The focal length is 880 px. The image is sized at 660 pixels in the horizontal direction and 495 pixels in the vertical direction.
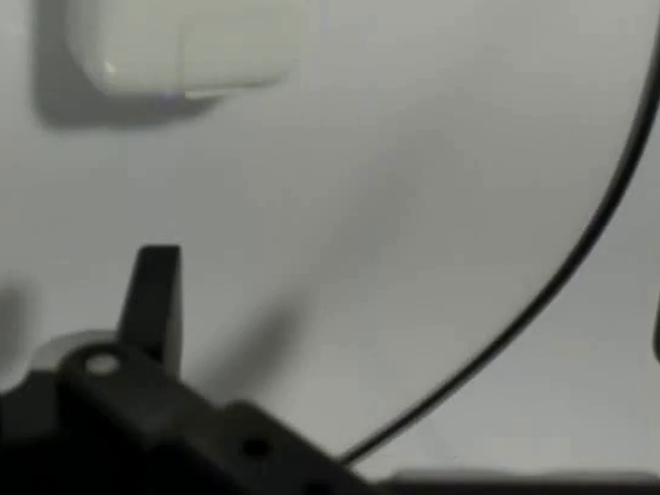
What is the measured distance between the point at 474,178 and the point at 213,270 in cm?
8.5

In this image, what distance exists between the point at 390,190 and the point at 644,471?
0.729ft

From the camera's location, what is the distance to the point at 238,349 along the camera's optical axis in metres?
0.255

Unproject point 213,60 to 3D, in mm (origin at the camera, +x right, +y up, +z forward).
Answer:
(-23, 37, 173)

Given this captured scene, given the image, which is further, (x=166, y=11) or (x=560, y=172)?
(x=560, y=172)

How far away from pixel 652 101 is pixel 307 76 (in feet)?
0.420

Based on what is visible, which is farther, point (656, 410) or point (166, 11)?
point (656, 410)

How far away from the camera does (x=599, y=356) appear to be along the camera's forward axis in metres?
0.345

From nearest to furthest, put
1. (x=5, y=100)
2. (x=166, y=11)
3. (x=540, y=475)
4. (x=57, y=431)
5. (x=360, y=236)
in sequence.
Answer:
1. (x=57, y=431)
2. (x=166, y=11)
3. (x=5, y=100)
4. (x=360, y=236)
5. (x=540, y=475)

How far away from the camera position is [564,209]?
0.294m

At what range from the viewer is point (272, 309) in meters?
0.254

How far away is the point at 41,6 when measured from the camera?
7.09 inches

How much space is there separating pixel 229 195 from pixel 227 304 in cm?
3.4

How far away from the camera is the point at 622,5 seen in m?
0.262

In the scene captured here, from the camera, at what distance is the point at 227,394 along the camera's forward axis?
0.261m

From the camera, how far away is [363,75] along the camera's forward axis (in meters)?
0.230

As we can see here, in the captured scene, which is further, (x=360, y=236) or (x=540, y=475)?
(x=540, y=475)

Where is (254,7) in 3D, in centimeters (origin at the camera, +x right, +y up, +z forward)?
(-1.5, 4.8, 17.2)

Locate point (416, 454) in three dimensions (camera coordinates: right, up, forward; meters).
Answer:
(0.030, -0.073, 0.320)

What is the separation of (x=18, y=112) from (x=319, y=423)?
0.145 meters

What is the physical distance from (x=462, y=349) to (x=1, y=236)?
0.162 m

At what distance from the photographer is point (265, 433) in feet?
0.312

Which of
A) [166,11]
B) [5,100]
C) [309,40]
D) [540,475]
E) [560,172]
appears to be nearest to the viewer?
[166,11]
